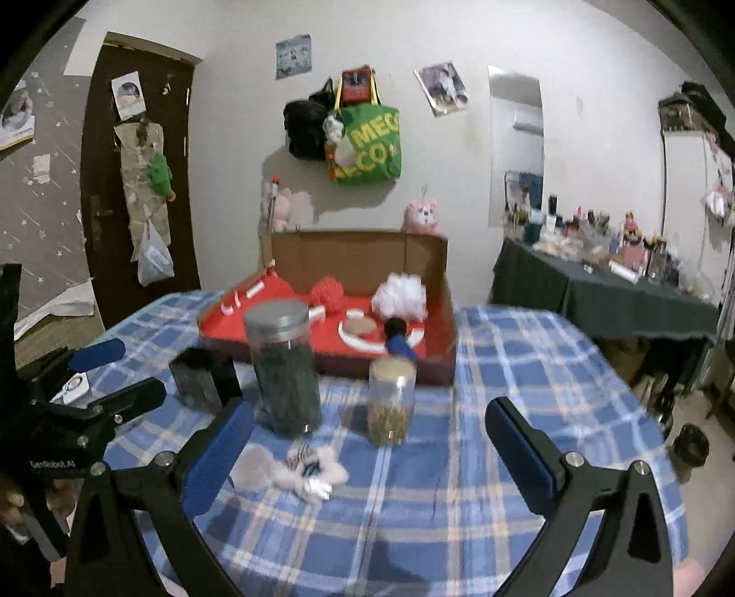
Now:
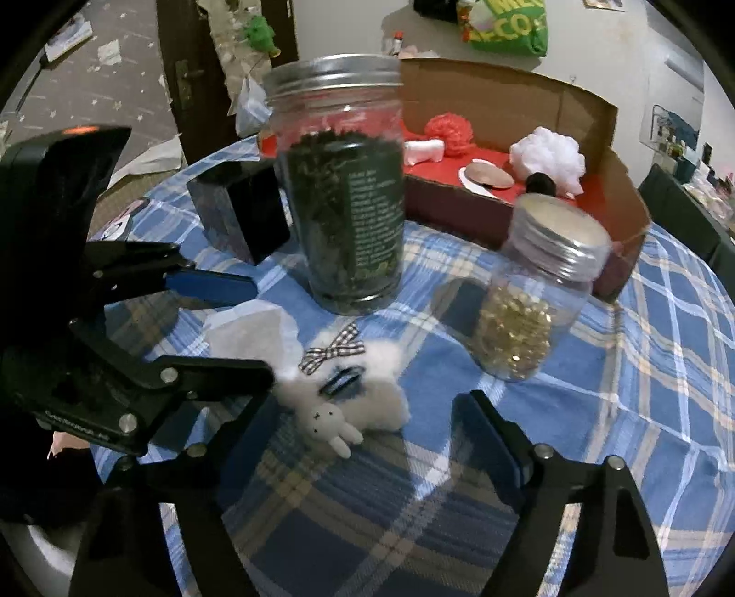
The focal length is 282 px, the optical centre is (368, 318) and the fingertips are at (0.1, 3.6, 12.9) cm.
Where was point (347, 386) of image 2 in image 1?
[313, 471]
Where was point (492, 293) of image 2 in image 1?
[369, 410]
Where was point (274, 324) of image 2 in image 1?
[261, 454]
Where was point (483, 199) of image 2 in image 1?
[357, 357]
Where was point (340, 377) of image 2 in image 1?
[307, 468]
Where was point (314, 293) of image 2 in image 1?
[276, 431]
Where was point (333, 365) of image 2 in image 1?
[302, 463]
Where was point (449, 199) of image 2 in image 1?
[336, 359]
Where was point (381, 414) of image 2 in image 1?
[336, 477]
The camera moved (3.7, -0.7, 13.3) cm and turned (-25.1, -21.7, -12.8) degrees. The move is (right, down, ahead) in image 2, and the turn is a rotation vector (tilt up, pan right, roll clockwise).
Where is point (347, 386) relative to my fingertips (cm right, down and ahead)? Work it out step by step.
Match in image 1: (313, 471)
Lens distortion: too large to triangulate
Depth by eye: about 11.9 cm
Right of the camera = (x - centre x) * depth / focal length = (347 - 368) * 11.9 / 282 = -0.9 cm
Down from the camera = (y - centre y) * depth / focal length = (386 - 318) * 11.9 / 282 = 2.9 cm
From the fingertips = (right, down, depth) - fingertips = (-0.9, 2.9, 11.9) - (0.1, 3.6, 12.9) = (-1.0, -0.7, -1.0) cm
Is that point where the fingertips would close? yes
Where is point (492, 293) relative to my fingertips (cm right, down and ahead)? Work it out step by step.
Match in image 1: (369, 410)
Lens distortion: too large to triangulate
Depth by eye: about 11.2 cm
Right of the camera: about 5.3 cm
Down from the camera: about -1.1 cm
From the fingertips = (right, down, depth) - fingertips = (5.3, -1.1, 11.2) - (0.1, 3.6, 12.9) = (5.2, -4.7, -1.7) cm
Is that point where the fingertips would close? no
